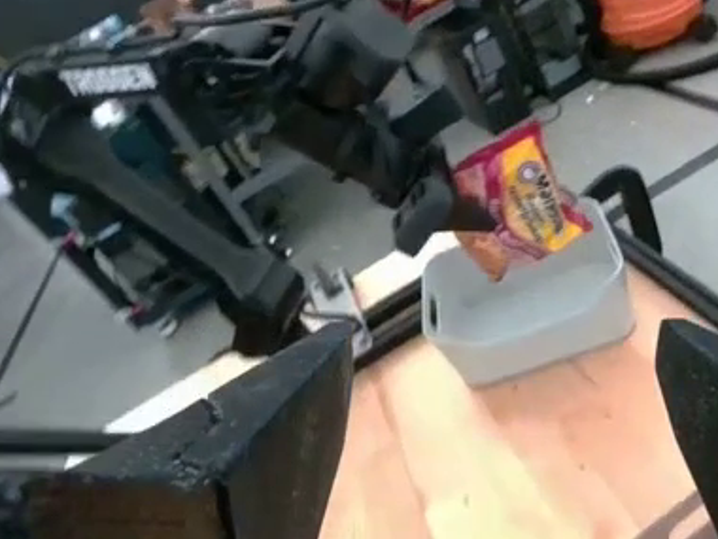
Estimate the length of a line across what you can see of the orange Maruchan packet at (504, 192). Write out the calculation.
Physical size ≈ 10.8 cm
Endpoints: (482, 148), (538, 257)
Apparent size = √((538 - 482)² + (257 - 148)²) = 123 px
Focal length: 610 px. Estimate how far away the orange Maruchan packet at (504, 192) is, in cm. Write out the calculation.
Depth = focal length · physical size / apparent size = 610 · 10.8 / 123 = 53.6 cm
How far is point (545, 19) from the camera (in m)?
2.916
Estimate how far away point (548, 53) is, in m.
3.047
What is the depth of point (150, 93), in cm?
47.0
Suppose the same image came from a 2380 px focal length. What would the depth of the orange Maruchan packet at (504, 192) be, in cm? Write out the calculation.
Depth = focal length · physical size / apparent size = 2380 · 10.8 / 123 = 209.0 cm
